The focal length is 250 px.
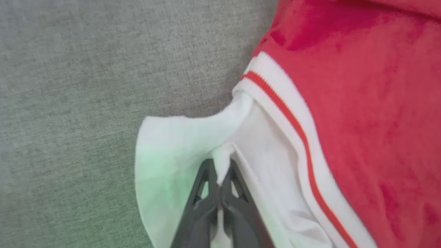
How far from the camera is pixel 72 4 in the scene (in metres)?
0.108

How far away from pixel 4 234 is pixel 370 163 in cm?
16.9

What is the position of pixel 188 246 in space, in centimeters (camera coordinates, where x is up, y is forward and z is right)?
(-3.1, 6.2, -0.8)

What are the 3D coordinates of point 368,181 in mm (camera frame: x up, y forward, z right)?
(-28, 119, 72)

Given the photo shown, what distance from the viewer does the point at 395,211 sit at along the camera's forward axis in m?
0.120

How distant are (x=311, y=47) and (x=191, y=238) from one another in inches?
3.90

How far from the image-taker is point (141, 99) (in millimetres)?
107

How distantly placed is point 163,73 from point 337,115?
84mm

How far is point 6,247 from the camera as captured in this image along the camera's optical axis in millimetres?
99

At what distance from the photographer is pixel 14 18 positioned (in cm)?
10.5

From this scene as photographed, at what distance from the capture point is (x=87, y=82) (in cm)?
10.5

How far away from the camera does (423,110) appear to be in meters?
0.124

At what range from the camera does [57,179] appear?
0.101 m

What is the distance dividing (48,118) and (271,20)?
0.354 ft
